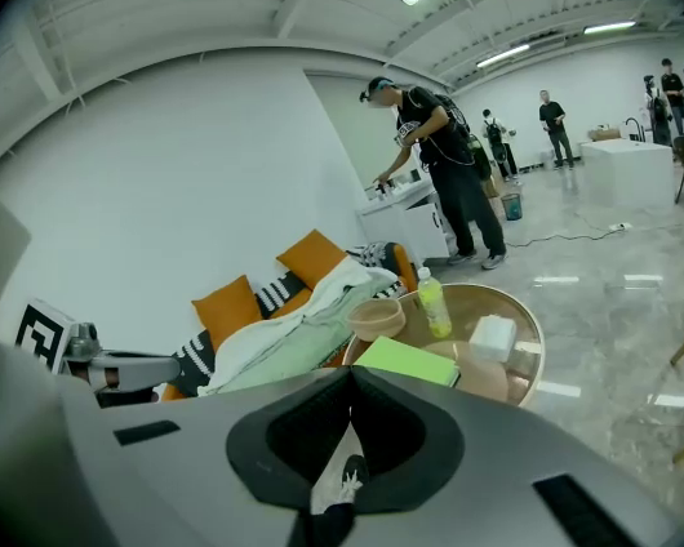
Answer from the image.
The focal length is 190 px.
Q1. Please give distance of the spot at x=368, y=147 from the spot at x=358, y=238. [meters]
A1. 1.32 metres.

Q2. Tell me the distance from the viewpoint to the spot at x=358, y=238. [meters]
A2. 1.85 metres.

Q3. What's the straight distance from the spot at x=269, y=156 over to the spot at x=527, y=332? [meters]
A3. 1.82 metres.

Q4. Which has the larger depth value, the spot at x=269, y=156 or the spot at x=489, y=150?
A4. The spot at x=489, y=150.

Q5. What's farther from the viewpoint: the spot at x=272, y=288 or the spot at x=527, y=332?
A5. The spot at x=272, y=288.

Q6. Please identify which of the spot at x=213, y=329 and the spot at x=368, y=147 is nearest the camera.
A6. The spot at x=213, y=329.

